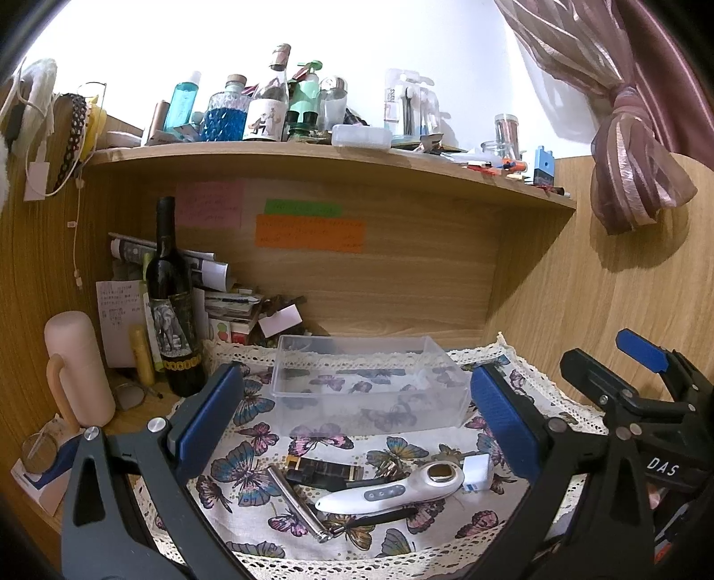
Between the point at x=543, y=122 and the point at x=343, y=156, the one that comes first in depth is the point at x=343, y=156.
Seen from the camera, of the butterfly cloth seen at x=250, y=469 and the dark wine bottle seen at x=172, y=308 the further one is the dark wine bottle.
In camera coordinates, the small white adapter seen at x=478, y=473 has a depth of 21.9 centimetres.
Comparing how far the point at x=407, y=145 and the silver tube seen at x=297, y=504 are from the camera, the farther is the point at x=407, y=145.
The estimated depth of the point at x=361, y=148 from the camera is 27.2 centimetres.
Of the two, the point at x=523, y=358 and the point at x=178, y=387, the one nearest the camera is the point at x=178, y=387.
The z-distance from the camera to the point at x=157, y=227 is 29.1 centimetres.
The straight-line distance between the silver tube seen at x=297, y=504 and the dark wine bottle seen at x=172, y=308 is 28.3 centimetres.
